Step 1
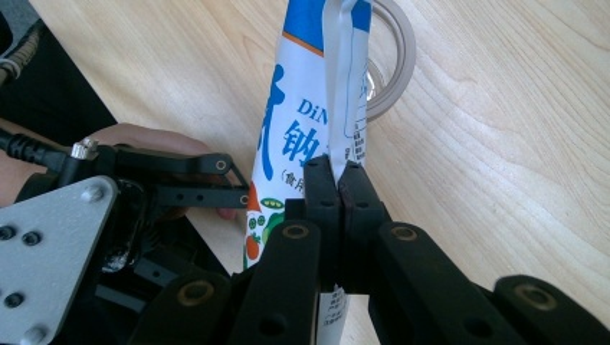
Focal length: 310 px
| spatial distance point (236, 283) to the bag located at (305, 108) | 2.8 inches |
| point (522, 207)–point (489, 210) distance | 1.0 inches |
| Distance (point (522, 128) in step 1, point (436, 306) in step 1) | 10.3 inches |
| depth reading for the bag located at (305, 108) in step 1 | 4.5 inches |
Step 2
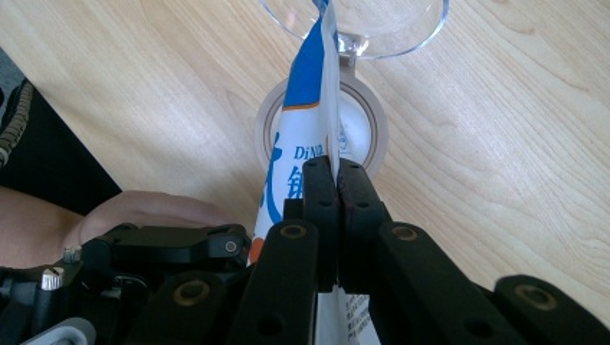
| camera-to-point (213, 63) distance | 11.0 inches |
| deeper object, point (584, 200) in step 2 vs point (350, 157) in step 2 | point (584, 200) in step 2 |
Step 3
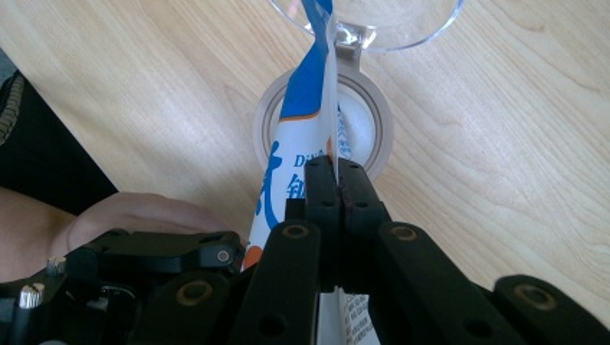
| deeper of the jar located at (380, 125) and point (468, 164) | point (468, 164) |
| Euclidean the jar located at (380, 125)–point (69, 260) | 6.1 inches |
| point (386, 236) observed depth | 2.9 inches |
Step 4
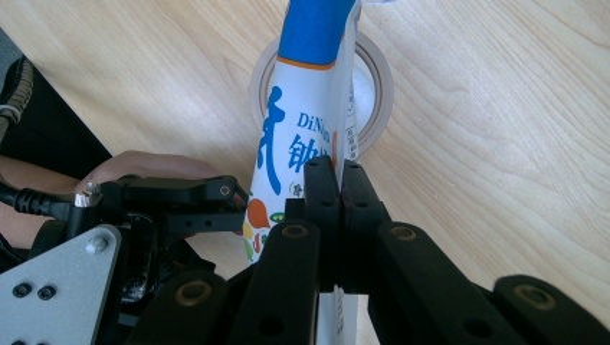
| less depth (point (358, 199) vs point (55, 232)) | point (358, 199) |
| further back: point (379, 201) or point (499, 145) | point (499, 145) |
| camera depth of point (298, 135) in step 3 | 5.8 inches |
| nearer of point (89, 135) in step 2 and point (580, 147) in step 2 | point (580, 147) in step 2 |
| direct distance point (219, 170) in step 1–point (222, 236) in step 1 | 5.3 inches |
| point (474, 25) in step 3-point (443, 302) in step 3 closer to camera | point (443, 302) in step 3 |
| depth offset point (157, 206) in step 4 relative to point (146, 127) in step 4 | -4.8 inches |
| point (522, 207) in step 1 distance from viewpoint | 10.0 inches |
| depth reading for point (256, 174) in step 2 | 11.1 inches |
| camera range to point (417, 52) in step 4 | 9.8 inches |
